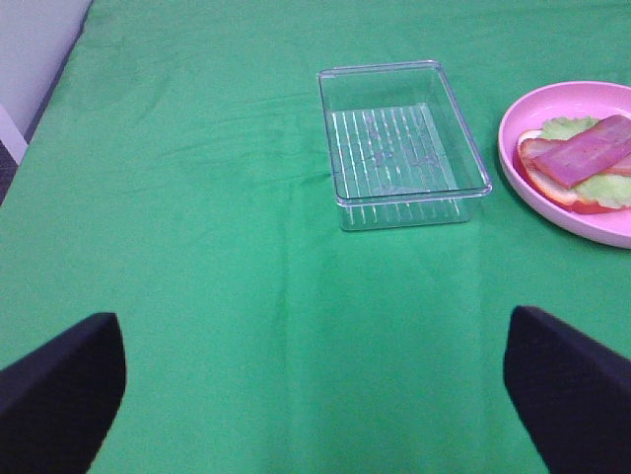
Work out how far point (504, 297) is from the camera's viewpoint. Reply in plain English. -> The camera is 39.9 cm from point (504, 297).
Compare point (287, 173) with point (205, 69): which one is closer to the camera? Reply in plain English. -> Point (287, 173) is closer to the camera.
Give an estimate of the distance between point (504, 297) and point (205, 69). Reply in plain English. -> About 43.8 cm.
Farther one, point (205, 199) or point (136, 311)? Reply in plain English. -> Point (205, 199), I'd say.
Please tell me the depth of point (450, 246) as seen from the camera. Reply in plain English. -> Roughly 43.2 cm.
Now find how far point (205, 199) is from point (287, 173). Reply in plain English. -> It's about 8.6 cm.
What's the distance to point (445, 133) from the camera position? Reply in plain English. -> It's roughly 50.5 cm from the lens.
